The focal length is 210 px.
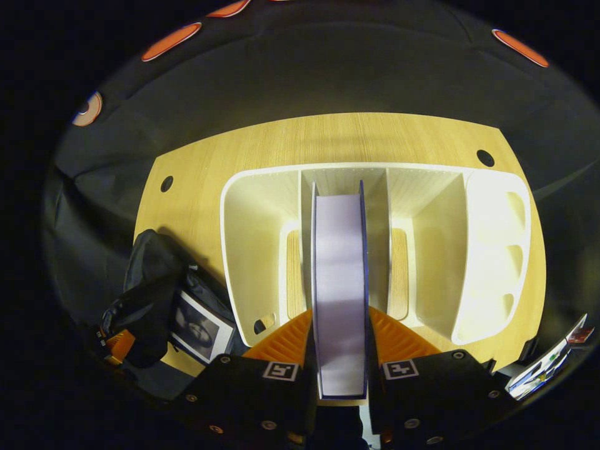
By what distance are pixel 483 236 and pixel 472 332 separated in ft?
0.390

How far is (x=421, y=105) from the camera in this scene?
29.2 centimetres

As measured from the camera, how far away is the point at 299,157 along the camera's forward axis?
15.06 inches

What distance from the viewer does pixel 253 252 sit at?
0.842 feet

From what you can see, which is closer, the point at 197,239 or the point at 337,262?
the point at 337,262

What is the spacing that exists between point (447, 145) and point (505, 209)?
0.911ft

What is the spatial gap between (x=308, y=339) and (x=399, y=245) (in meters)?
0.243

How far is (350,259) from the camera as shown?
0.126 meters

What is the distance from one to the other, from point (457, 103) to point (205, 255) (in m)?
0.631

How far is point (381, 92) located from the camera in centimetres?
27.7

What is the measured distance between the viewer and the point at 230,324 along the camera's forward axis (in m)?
0.293

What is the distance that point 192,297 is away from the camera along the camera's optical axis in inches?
12.47

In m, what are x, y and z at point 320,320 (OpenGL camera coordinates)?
(0.011, -0.069, -0.115)

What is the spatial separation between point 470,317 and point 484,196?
142 millimetres

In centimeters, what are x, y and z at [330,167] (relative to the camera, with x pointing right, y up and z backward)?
(2.5, 5.6, -16.3)

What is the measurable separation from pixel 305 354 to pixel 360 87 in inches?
16.34

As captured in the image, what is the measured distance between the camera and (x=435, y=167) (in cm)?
14.1

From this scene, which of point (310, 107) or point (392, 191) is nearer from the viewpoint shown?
point (392, 191)

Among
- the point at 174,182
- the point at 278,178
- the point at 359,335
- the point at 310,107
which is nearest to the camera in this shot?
the point at 359,335

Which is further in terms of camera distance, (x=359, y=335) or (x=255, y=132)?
(x=255, y=132)

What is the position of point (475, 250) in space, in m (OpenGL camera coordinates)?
(0.162, -0.026, -0.134)

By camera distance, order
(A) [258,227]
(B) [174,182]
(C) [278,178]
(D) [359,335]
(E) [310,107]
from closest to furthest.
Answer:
(D) [359,335]
(C) [278,178]
(A) [258,227]
(E) [310,107]
(B) [174,182]

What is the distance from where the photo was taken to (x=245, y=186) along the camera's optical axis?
0.199 metres
